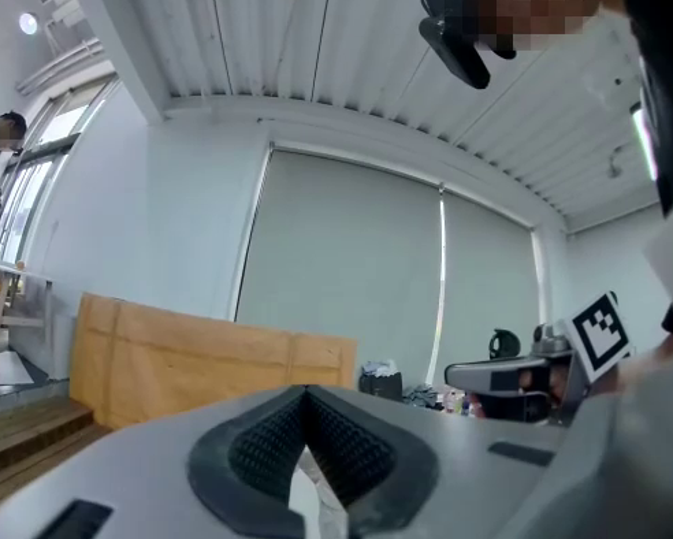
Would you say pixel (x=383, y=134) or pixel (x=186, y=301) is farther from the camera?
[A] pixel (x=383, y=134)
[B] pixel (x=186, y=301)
[A] pixel (x=383, y=134)

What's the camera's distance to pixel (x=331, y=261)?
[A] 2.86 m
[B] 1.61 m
[B] 1.61 m

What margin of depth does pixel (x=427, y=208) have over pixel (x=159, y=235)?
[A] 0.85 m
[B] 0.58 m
[A] 0.85 m

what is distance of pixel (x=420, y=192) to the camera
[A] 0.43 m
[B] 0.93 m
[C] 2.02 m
[C] 2.02 m

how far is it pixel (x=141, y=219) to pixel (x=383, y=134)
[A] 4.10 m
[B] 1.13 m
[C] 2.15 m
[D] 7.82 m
[C] 2.15 m

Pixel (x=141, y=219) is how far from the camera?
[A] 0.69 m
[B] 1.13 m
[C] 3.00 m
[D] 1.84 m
[B] 1.13 m

